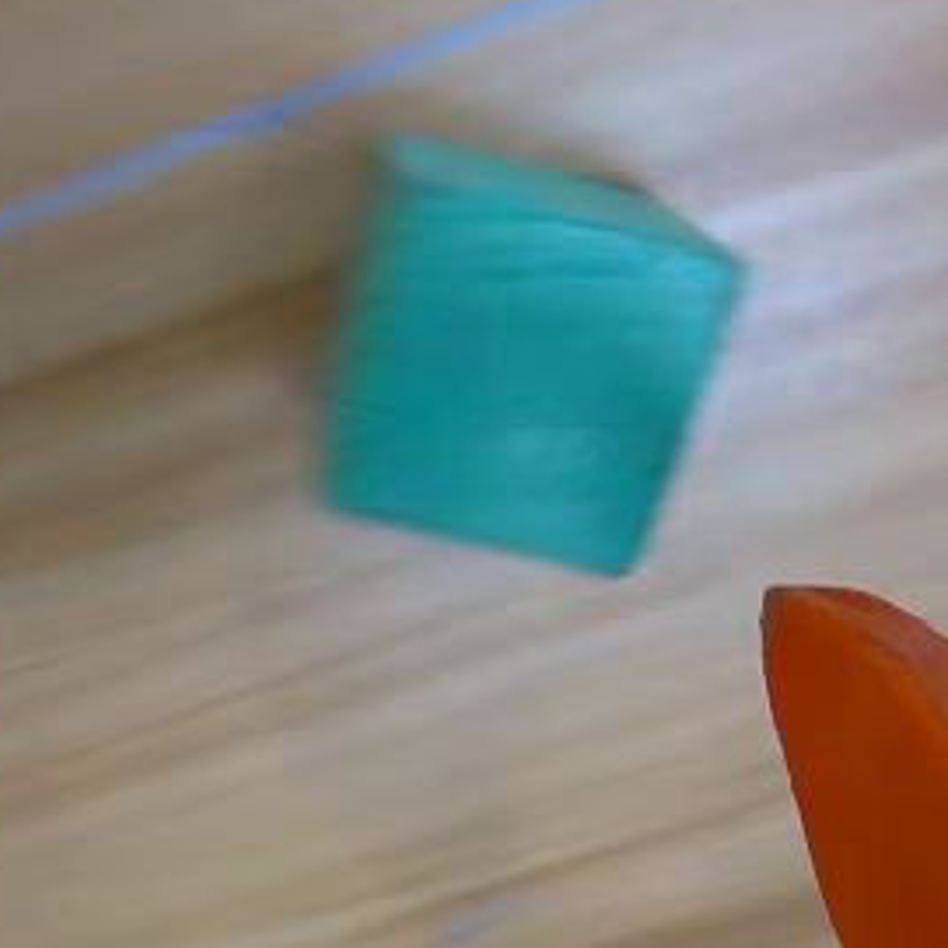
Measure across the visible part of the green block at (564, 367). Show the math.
Real size: about 4.5 cm
Edges: (338, 313), (698, 399)
Size in pixels = sqrt((698 - 338)^2 + (399 - 313)^2) = 370 px
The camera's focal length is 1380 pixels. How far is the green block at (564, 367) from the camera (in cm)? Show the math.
Depth = focal length * real size / size in pixels = 1380 * 4.5 / 370 = 16.8 cm
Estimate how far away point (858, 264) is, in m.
0.202
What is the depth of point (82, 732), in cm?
23.3
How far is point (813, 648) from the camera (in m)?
0.127
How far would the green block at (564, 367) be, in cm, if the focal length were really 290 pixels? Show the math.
Depth = focal length * real size / size in pixels = 290 * 4.5 / 370 = 3.5 cm
